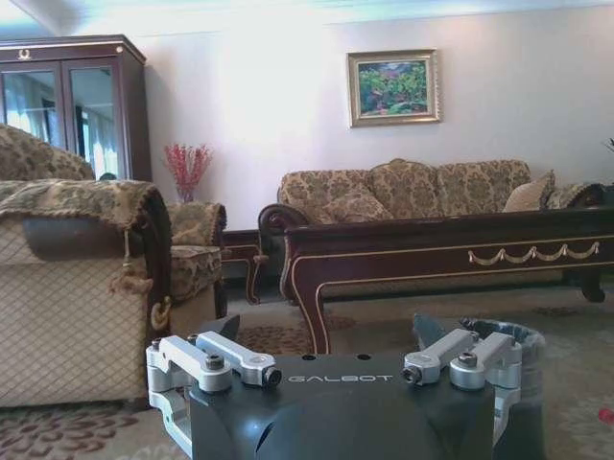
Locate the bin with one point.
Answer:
[532,363]

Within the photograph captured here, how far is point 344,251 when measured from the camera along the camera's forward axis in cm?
127.3

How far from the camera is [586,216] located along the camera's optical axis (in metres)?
1.263

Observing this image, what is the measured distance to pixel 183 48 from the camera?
329.5cm

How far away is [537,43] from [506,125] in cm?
77.7

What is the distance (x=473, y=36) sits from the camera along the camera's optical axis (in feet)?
10.906

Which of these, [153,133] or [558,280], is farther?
[153,133]

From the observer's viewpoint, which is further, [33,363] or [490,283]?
[490,283]

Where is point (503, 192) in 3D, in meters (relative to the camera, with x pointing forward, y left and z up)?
(2.998, -1.547, 0.345)

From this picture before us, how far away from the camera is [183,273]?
130.1 centimetres

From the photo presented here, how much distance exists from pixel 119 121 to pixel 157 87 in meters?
0.589

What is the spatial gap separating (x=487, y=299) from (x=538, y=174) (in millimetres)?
1717

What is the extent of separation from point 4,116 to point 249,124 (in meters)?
1.887

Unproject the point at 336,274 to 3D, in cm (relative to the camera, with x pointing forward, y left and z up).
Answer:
(127.9, -9.2, -13.2)

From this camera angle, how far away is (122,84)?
288.4cm

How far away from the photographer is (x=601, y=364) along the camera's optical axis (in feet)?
3.947

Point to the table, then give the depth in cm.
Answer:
(432, 253), 128.0 cm

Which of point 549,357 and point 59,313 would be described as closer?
point 59,313

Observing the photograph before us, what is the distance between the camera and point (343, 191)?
9.863ft
